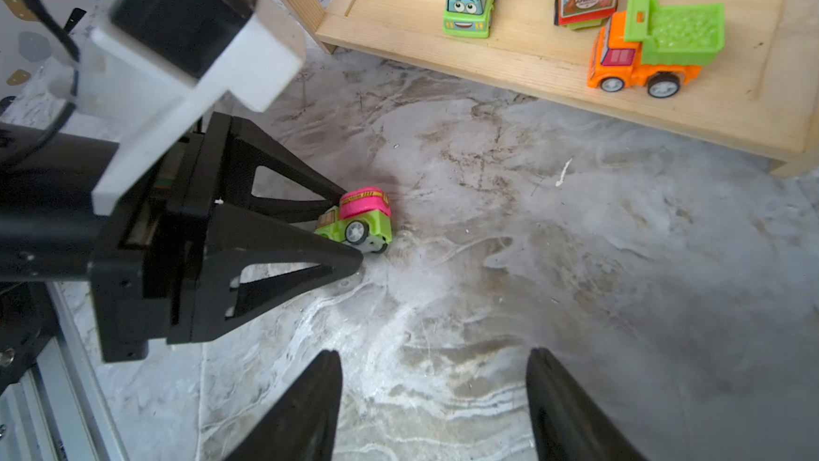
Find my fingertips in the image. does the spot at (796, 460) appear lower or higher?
Lower.
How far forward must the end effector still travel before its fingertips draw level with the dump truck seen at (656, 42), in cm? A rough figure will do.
9 cm.
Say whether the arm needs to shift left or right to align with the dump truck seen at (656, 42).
Right.
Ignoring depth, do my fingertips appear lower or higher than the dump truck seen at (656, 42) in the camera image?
Lower.
